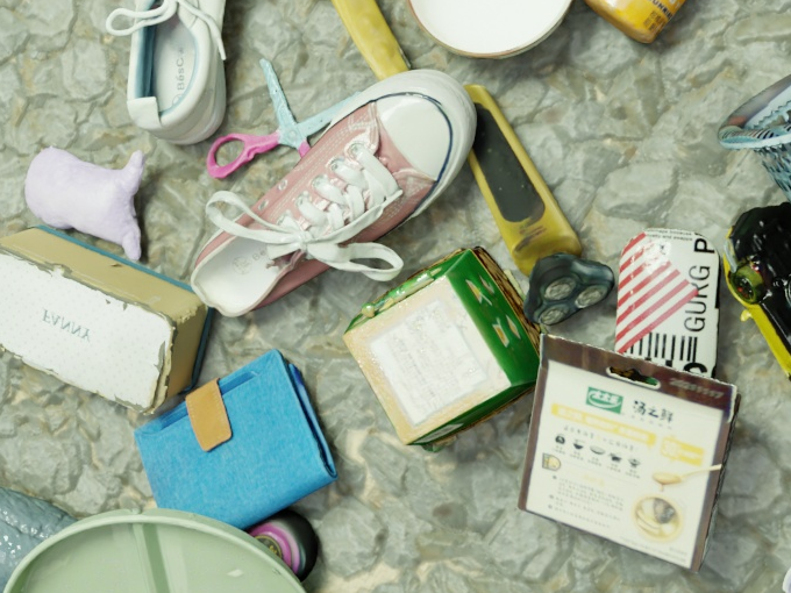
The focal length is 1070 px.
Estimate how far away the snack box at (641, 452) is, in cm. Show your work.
Edges: (529, 425), (723, 478)
Actual size across the line of sight ≈ 12.0 cm
Size in the image = √((723 − 529)² + (478 − 425)²) = 201 px
Distance = focal length × actual size ÷ size in the image = 1070 × 12.0 ÷ 201 = 63.9 cm
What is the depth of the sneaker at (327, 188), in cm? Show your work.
Edges: (203, 302), (475, 109)
Actual size across the line of sight ≈ 21.9 cm
Size in the image = √((475 − 203)² + (302 − 109)²) = 334 px
Distance = focal length × actual size ÷ size in the image = 1070 × 21.9 ÷ 334 = 70.2 cm
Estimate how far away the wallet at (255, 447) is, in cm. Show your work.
Edges: (152, 496), (313, 406)
Actual size across the line of sight ≈ 13.1 cm
Size in the image = √((313 − 152)² + (496 − 406)²) = 184 px
Distance = focal length × actual size ÷ size in the image = 1070 × 13.1 ÷ 184 = 76.2 cm
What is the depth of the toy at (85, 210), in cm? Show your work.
Edges: (24, 181), (141, 181)
Actual size across the line of sight ≈ 8.9 cm
Size in the image = 141 − 24 = 117 px
Distance = focal length × actual size ÷ size in the image = 1070 × 8.9 ÷ 117 = 81.4 cm
